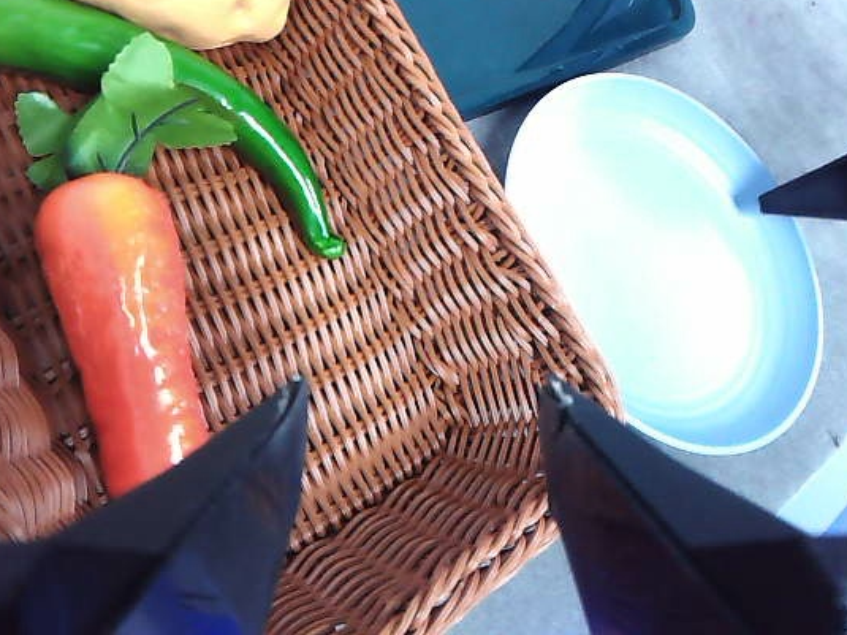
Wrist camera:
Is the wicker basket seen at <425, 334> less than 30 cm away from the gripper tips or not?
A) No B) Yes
B) Yes
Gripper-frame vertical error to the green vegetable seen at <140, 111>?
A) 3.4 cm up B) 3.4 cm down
A) 3.4 cm up
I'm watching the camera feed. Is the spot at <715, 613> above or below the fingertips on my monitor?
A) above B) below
B) below
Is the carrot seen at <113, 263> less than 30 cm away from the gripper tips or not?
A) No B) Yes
B) Yes
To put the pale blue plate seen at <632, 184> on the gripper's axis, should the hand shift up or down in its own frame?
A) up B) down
B) down
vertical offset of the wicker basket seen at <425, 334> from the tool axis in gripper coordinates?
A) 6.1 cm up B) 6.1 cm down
B) 6.1 cm down
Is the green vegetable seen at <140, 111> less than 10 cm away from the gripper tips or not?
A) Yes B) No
B) No
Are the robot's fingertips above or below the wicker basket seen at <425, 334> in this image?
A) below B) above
A) below
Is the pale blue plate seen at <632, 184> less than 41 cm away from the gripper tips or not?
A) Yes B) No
A) Yes
